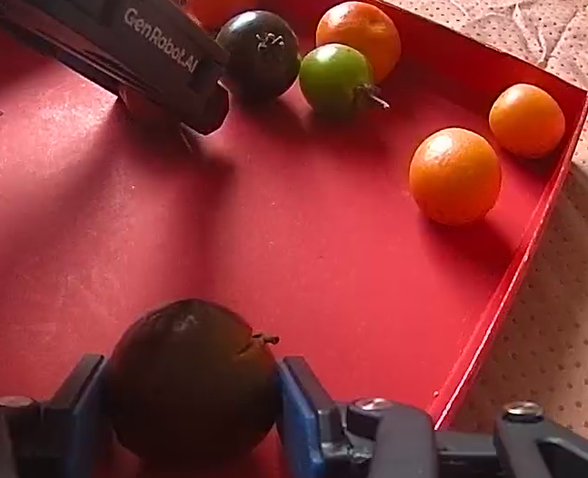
Query: How far apart are point <370, 235> and point <403, 445> in real space, point to point?
Result: Around 0.14 m
Query: Find the distance between point <55, 366> and the camera.
Result: Around 0.17 m
Query: Tell me the distance between the camera and point <393, 38>.
Result: Around 0.29 m
Query: Straight-line distance, point <267, 108> to point <55, 366>?
Result: Around 0.15 m
Query: how far between point <106, 393> and point <403, 263>
Result: Around 0.12 m
Query: At what distance from the camera does point <403, 445> appear?
Result: Around 0.09 m
